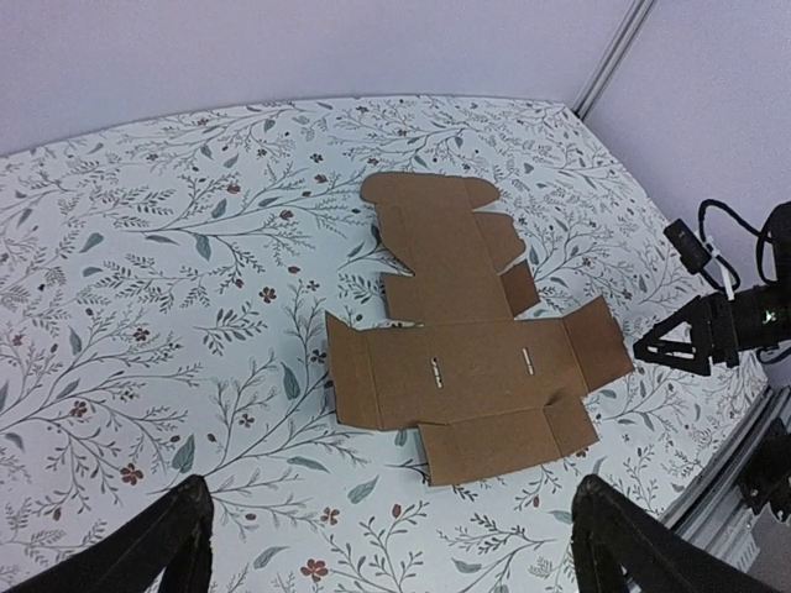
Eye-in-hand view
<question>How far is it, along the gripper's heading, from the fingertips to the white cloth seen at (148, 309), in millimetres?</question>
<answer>Around 248 millimetres.</answer>
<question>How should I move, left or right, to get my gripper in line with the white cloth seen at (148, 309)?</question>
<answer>Left.</answer>
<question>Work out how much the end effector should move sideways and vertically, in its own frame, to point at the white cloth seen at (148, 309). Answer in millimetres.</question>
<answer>Left: 230 millimetres, down: 77 millimetres.</answer>
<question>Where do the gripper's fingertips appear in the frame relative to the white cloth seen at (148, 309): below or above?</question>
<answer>Below.</answer>
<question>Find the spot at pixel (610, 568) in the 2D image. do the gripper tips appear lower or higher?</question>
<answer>Higher.</answer>
